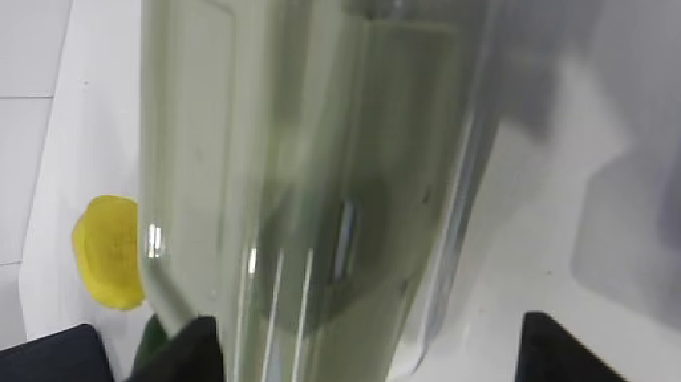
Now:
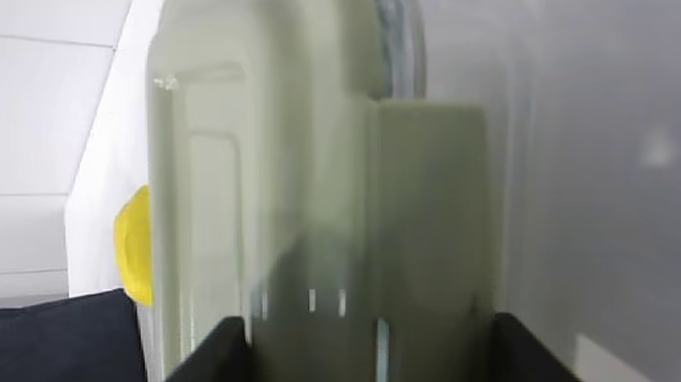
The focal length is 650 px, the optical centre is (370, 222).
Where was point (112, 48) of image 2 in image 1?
[48, 99]
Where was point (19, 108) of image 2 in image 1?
out of view
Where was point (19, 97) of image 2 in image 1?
out of view
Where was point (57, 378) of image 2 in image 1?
out of view
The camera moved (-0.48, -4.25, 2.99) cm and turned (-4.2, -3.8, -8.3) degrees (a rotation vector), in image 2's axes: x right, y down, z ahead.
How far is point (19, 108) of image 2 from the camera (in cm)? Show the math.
Match in image 1: out of view, so can't triangulate
Depth by eye ~ 66.9 cm
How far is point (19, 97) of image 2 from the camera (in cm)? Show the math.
Match in image 1: out of view, so can't triangulate
Depth by eye ~ 64.7 cm
